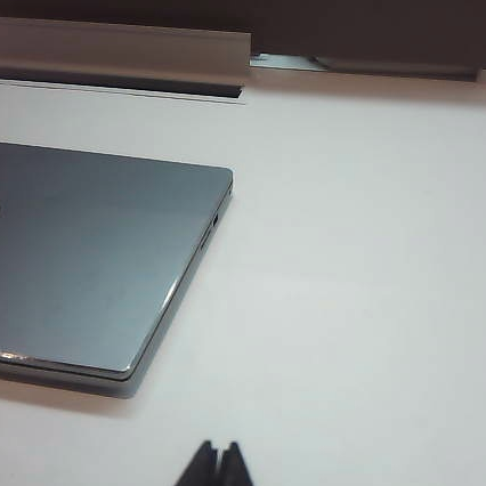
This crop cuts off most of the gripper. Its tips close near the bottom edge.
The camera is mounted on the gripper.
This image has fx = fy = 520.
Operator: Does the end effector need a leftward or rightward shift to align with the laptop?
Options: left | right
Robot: left
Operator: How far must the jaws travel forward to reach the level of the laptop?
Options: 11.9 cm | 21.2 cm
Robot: 21.2 cm
